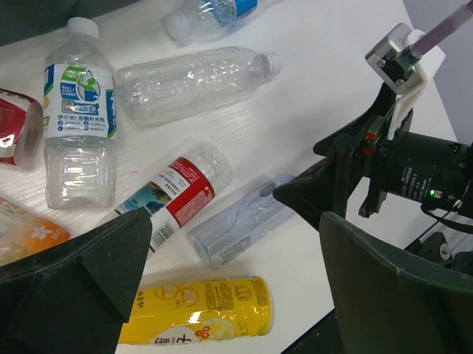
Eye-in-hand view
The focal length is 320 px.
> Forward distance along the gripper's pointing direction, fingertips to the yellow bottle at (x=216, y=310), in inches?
0.9 inches
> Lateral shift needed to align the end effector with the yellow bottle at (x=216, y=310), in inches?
0.9 inches to the left
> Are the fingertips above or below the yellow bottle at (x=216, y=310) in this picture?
above
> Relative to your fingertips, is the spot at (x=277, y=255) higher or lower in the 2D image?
lower
